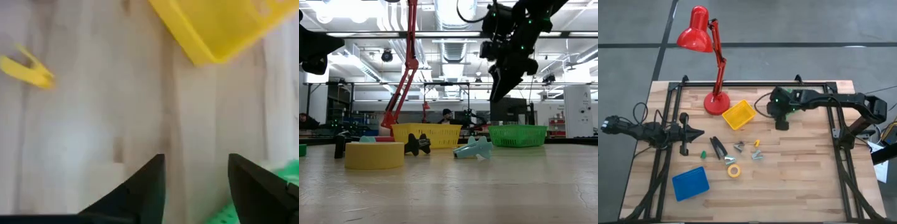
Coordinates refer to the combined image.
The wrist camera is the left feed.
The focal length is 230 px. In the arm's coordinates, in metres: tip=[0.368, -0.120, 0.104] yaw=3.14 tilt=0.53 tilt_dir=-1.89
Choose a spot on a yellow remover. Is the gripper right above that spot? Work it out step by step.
Yellow remover: pixel (26, 69)
Where the gripper would land: (170, 163)
Gap right in the image: about -0.120 m
Gap up in the image: about 0.075 m
Image right, in the arm's axes = (cos(yaw), sin(yaw)) = (cos(3.14), sin(3.14)) = (-1.000, 0.002)
Image up, in the arm's axes = (-sin(yaw), cos(yaw)) = (-0.002, -1.000)
Move = gap right * image right + gap up * image up = -0.120 * (-1.000, 0.002) + 0.075 * (-0.002, -1.000) = (0.120, -0.075) m
Goal = tip + move = (0.368, -0.120) + (0.120, -0.075) = (0.488, -0.195) m
Length of the move = sqrt(0.120^2 + (-0.075)^2) = 0.142 m
Lined up (within 0.02 m)? 0.142 >= 0.02, so no
